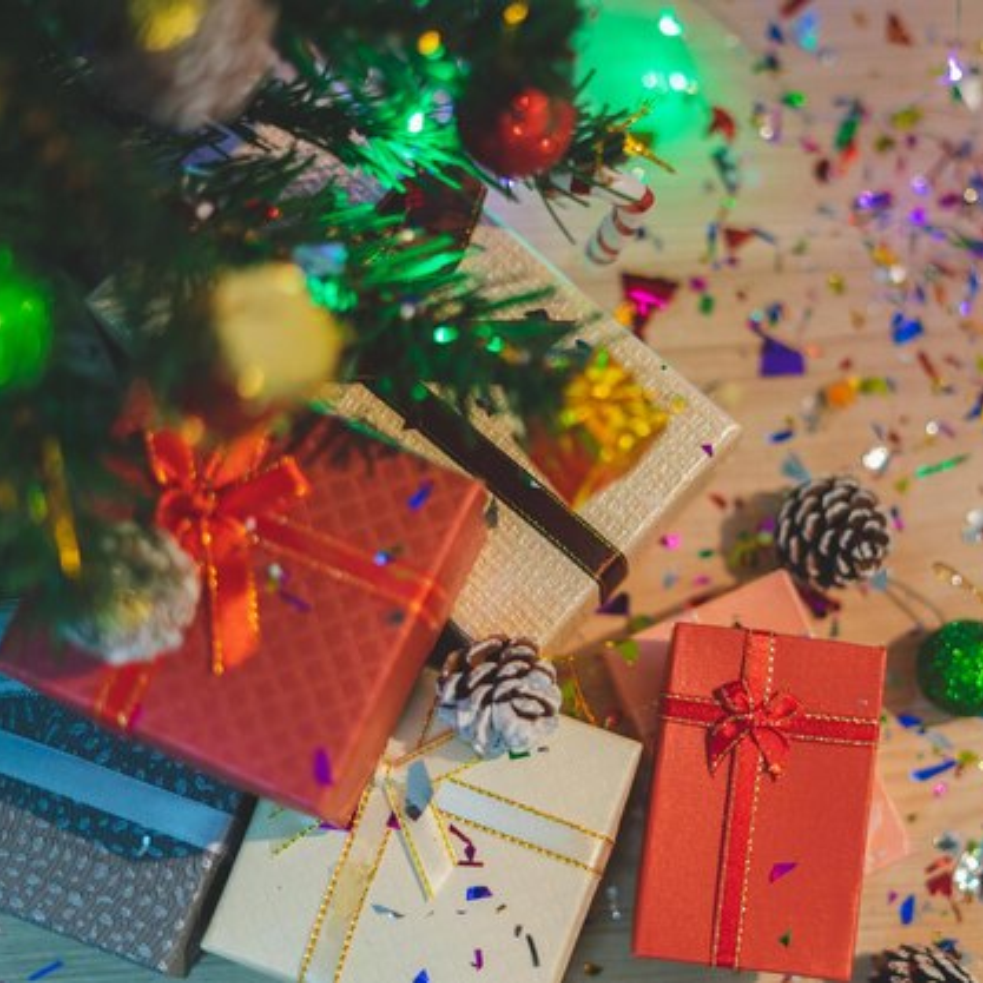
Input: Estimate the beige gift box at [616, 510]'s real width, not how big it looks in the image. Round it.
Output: 15 centimeters
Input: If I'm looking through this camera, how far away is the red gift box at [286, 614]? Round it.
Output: 66 centimeters
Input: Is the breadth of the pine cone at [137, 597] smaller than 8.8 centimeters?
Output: yes
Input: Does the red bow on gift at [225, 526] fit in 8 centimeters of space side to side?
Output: yes
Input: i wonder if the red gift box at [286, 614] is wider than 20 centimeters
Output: no
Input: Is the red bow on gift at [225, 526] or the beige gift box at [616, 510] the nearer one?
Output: the red bow on gift
